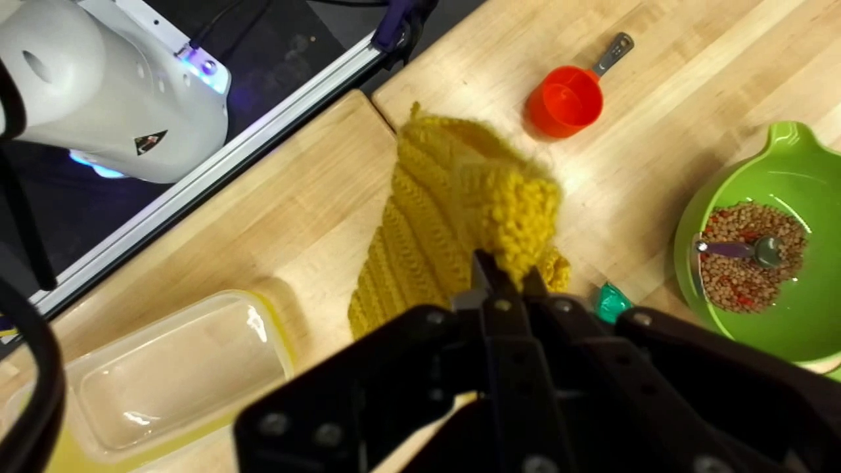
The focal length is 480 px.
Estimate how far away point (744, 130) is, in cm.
49.8
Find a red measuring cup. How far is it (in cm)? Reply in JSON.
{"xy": [567, 101], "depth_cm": 48.9}
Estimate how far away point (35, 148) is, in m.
0.544
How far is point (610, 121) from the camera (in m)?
0.492
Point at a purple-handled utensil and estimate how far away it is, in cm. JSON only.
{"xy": [726, 248], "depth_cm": 46.8}
